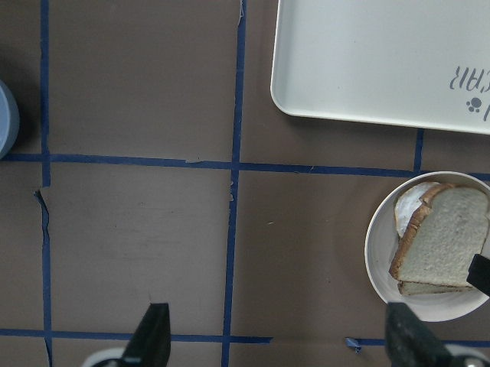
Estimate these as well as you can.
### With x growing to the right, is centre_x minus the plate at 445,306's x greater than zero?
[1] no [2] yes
1

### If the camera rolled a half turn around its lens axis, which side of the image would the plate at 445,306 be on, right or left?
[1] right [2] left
2

